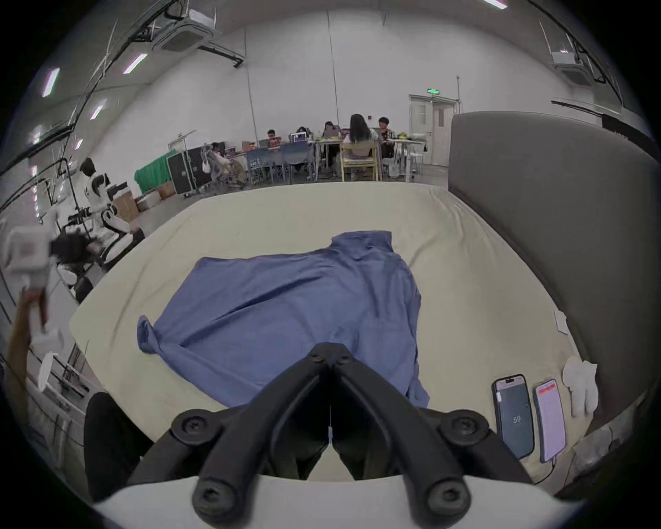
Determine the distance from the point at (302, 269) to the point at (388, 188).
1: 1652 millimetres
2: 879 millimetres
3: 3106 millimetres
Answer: 2: 879 millimetres
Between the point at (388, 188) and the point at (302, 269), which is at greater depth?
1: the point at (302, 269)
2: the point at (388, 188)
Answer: 2: the point at (388, 188)
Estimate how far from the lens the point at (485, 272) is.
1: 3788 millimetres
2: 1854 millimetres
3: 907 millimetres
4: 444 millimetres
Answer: 4: 444 millimetres
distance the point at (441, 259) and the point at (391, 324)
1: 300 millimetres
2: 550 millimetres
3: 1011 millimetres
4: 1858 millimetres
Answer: 1: 300 millimetres
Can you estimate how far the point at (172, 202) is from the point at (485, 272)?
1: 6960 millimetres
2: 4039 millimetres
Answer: 1: 6960 millimetres
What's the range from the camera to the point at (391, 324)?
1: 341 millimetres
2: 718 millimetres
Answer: 1: 341 millimetres
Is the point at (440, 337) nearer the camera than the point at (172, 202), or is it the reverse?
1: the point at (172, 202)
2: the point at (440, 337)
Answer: 2: the point at (440, 337)
